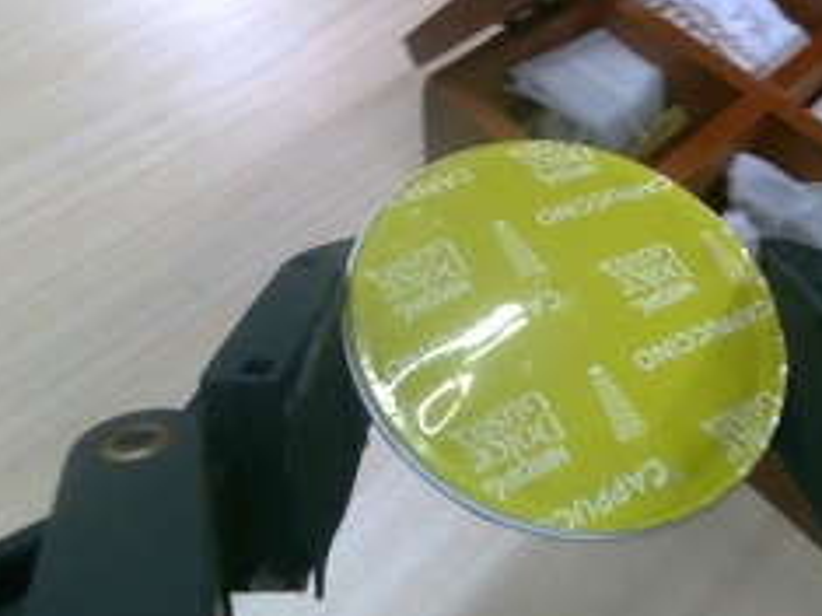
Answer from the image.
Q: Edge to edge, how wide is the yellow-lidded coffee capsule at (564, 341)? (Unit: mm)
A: ~47 millimeters
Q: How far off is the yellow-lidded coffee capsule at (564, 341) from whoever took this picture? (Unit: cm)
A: ~7.7 centimeters
